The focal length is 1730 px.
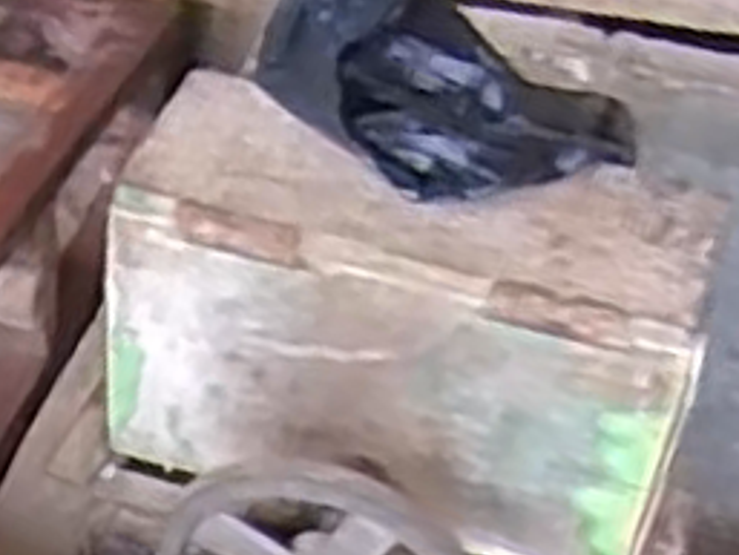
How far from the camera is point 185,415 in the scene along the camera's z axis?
112.3 centimetres

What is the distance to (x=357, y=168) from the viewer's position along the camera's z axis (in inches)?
41.32

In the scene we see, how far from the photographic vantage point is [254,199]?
1013mm

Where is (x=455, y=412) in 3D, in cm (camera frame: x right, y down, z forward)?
(5.1, 8.2, 106.1)

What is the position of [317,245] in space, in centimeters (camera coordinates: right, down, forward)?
(-3.0, -1.8, 100.3)

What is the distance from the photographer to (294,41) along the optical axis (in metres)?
1.062

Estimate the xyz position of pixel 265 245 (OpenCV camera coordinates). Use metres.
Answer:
(-0.061, -0.018, 1.011)

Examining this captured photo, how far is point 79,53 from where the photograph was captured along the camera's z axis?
1515mm

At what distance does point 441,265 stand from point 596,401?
12.2 cm

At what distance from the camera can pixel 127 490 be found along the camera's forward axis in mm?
1161

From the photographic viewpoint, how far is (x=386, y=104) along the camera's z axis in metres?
1.031

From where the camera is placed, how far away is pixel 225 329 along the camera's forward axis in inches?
41.93

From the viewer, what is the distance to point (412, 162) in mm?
1021
